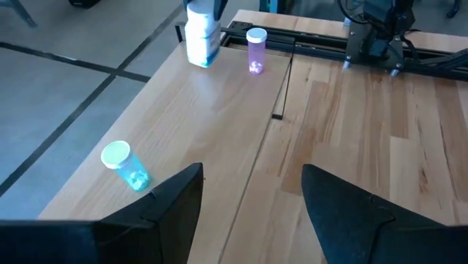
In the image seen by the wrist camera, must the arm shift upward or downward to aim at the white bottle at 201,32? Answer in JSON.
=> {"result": "up"}
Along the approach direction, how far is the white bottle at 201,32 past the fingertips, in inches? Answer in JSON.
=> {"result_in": 10.0}
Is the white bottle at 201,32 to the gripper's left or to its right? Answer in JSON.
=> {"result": "left"}
